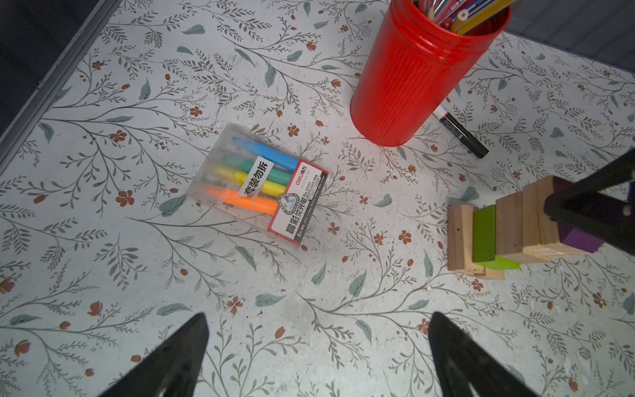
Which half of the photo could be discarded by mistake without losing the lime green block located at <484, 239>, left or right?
Left.
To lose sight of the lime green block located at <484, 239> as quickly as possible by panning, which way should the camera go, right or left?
Left.
